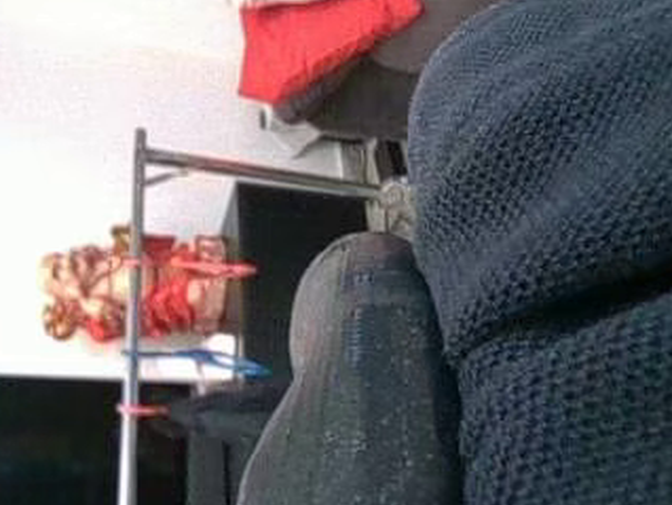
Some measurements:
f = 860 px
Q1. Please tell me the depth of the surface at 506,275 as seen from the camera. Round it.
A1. 2 inches.

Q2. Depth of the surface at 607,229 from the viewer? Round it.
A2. 2 inches.

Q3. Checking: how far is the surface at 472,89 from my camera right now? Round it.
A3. 3 inches.

